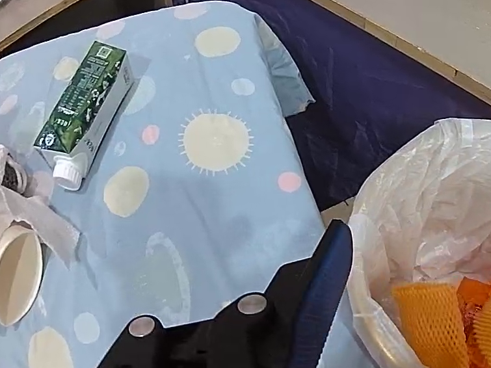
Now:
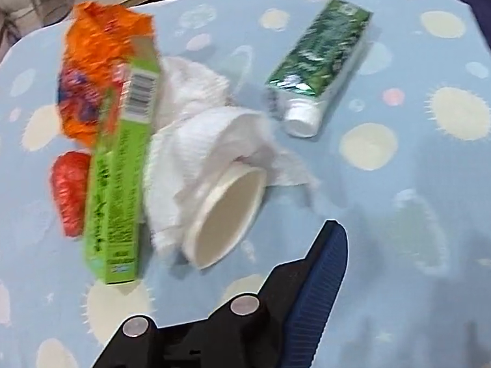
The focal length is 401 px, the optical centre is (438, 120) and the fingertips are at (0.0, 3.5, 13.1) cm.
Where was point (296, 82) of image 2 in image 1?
[52, 141]
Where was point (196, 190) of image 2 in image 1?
out of view
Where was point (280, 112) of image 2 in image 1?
[52, 169]
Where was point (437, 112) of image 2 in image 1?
[189, 145]
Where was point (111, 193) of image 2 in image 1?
out of view
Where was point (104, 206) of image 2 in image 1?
out of view
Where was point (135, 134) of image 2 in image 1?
out of view
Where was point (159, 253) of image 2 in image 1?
out of view
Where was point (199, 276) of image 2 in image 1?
[13, 331]
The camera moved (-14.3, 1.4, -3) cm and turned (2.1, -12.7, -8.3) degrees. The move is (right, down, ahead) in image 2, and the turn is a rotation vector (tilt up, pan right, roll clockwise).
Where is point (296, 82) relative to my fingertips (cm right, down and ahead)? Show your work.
Match in image 1: (52, 141)
Lens distortion: too large to triangulate
Depth by eye ~ 29.8 cm
Right of the camera ~ -11.1 cm
Down from the camera ~ -2.9 cm
Offset = (right, down, depth) - fingertips = (-11.1, -2.9, 29.8) - (0.0, 3.5, 13.1) = (-11.1, -6.4, 16.7) cm
Between the fingers? no
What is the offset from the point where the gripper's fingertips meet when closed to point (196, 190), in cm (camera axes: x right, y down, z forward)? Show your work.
Match in image 1: out of view, so can't triangulate
Depth by eye ~ 20.7 cm
Right of the camera ~ -14.6 cm
Down from the camera ~ 4.2 cm
Offset = (right, down, depth) - fingertips = (-14.6, 4.2, 20.7) - (0.0, 3.5, 13.1) = (-14.6, 0.7, 7.6) cm
Between the fingers? no
